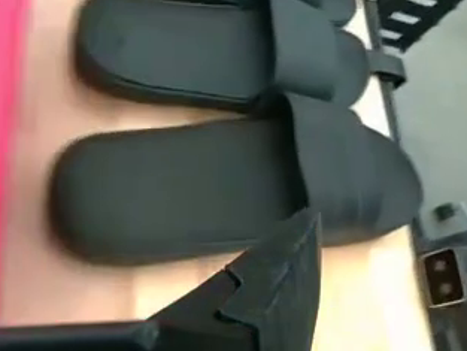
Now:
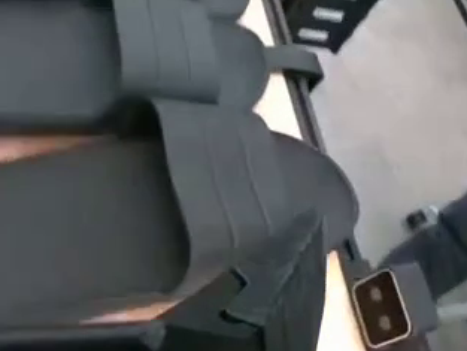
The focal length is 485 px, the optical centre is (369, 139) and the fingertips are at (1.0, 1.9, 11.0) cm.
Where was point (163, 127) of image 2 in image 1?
[294, 116]
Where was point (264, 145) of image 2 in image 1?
[360, 137]
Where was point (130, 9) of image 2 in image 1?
[283, 19]
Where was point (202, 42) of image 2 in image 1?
[327, 48]
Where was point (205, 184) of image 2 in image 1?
[322, 164]
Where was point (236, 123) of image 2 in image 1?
[343, 117]
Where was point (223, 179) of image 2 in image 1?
[335, 161]
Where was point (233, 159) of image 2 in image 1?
[338, 146]
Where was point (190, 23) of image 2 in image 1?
[321, 31]
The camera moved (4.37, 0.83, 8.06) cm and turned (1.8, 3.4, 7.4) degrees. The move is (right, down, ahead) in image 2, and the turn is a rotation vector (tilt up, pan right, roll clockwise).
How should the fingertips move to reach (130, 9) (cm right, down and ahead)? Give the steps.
Same point in image 1: (283, 19)
Lens distortion: small
Without the rotation = (283, 19) rotated by (-1.8, -3.4, -7.4) degrees = (240, 48)
Disparity in x = 240 - 130 = 110 px
Pixels from centre = 240 - 369 = -129 px
Depth = (focal length * move right - pixels from centre * move ahead) / disparity = (485 * 4.37 - (-129) * 8.06) / 110 = (2119.45 - (-1039.74)) / 110 = 3159.19 / 110 = 28.7 cm
Right of the camera ≈ -14.3 cm
Down from the camera ≈ -7.7 cm
Offset = (right, down, depth) - fingertips = (-14.3, -7.7, 28.7) - (1.0, 1.9, 11.0) = (-15.3, -9.6, 17.7) cm
Between the fingers? no
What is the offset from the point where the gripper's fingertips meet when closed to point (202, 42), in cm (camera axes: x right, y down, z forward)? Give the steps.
Same point in image 1: (327, 48)
Lens distortion: small
Without the rotation = (327, 48) rotated by (-1.8, -3.4, -7.4) degrees = (288, 71)
Disparity in x = 288 - 202 = 86 px
Pixels from centre = 288 - 369 = -81 px
Depth = (focal length * move right - pixels from centre * move ahead) / disparity = (485 * 4.37 - (-81) * 8.06) / 86 = (2119.45 - (-652.86)) / 86 = 2772.31 / 86 = 32.2 cm
Right of the camera = (x - centre x) * depth / focal length = (202 - 369) * 32.2 / 485 = -11.1 cm
Down from the camera = (y - centre y) * depth / focal length = (42 - 139) * 32.2 / 485 = -6.4 cm
Offset = (right, down, depth) - fingertips = (-11.1, -6.4, 32.2) - (1.0, 1.9, 11.0) = (-12.1, -8.3, 21.2) cm
Between the fingers? no
